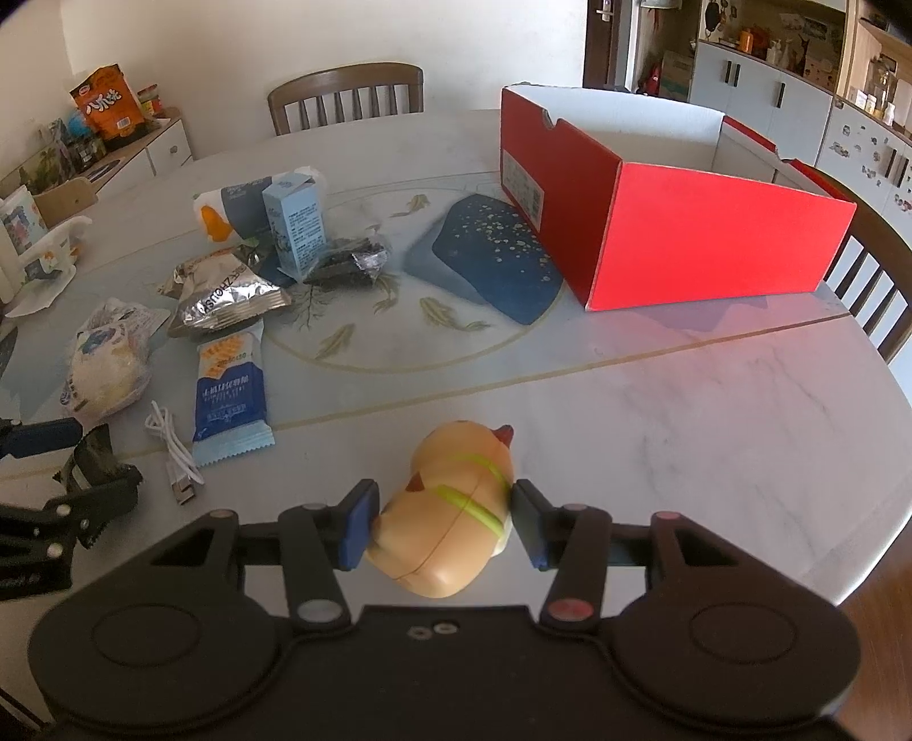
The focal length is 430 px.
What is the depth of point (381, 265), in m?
0.280
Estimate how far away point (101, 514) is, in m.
0.148
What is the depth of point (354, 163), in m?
0.458
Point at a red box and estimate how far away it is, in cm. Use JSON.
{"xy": [650, 202], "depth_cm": 20.4}
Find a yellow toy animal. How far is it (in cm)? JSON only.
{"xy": [438, 531], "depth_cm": 12.1}
